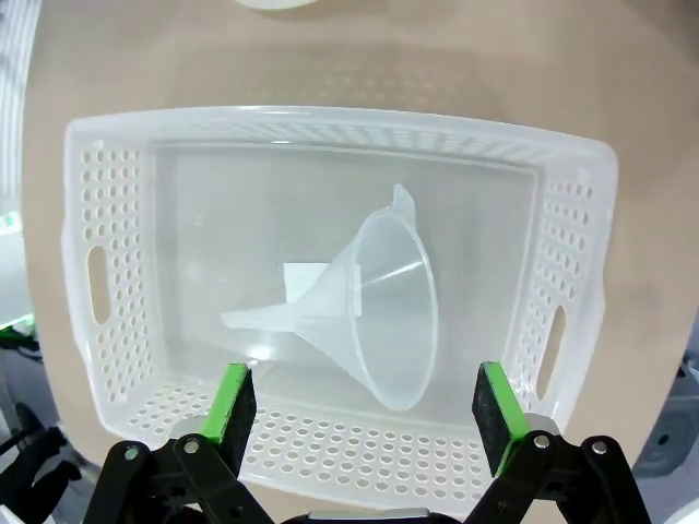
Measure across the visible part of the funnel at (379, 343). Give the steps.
True size: about 10.9 cm
Edges: (325, 270), (420, 398)
Apparent size = sqrt((420 - 325)^2 + (398 - 270)^2) = 159 px
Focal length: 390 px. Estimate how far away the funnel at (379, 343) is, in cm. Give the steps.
Distance from the camera = focal length * true size / apparent size = 390 * 10.9 / 159 = 26.7 cm
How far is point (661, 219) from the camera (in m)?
0.201
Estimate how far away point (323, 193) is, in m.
0.239
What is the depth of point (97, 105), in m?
0.252
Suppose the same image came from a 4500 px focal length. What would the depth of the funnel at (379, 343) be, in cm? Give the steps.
Distance from the camera = focal length * true size / apparent size = 4500 * 10.9 / 159 = 308.5 cm
